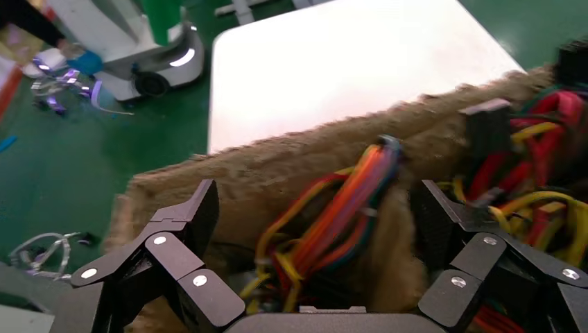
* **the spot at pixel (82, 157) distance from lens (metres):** 1.82
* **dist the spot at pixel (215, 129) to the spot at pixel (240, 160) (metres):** 0.47
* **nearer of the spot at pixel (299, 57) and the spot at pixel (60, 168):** spot at pixel (299, 57)
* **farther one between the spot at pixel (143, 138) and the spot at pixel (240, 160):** spot at pixel (143, 138)
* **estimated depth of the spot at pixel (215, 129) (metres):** 0.64
